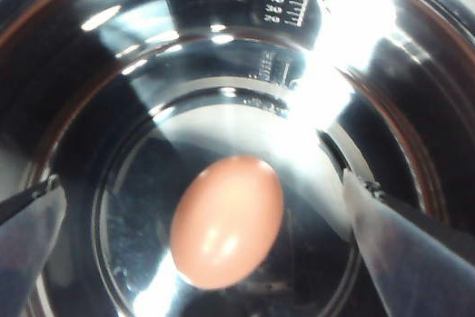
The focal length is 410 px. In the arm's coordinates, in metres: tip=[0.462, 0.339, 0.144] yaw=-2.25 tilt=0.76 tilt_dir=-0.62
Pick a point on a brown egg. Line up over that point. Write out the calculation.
Brown egg: pixel (227, 221)
Spot straight below the gripper: (211, 204)
Offset right in the picture ≈ 0.006 m
Offset up in the picture ≈ -0.006 m
Picture right, in the arm's axes = (cos(yaw), sin(yaw)) = (cos(-2.25), sin(-2.25)) = (-0.628, -0.778)
Picture up, in the arm's axes = (-sin(yaw), cos(yaw)) = (0.778, -0.628)
Move = offset right × picture right + offset up × picture up = 0.006 × (-0.628, -0.778) + (-0.006) × (0.778, -0.628) = (-0.008, -0.001) m
Goal = tip + move = (0.462, 0.339) + (-0.008, -0.001) = (0.454, 0.338) m
Length of the move = √((-0.008)² + (-0.001)²) = 0.008 m
Lined up before moving (within 0.02 m)? 0.008 < 0.02, so yes
